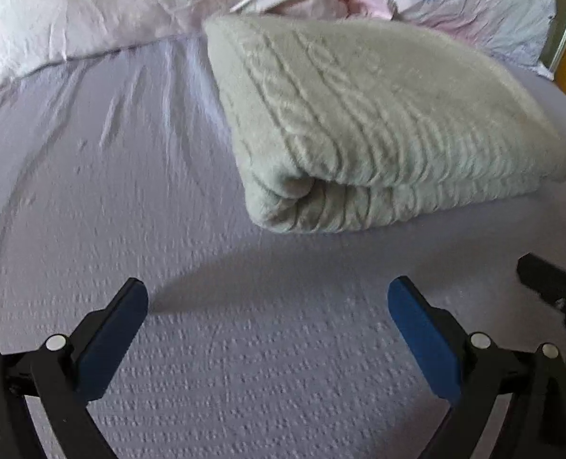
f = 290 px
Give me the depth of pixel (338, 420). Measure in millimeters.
95 mm
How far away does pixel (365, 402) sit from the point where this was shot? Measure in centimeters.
9.9 cm
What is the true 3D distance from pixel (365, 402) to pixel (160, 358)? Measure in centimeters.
8.3 cm
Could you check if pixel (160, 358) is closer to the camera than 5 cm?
no
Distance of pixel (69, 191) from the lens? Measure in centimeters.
13.2 cm
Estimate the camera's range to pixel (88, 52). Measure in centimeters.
20.8 cm
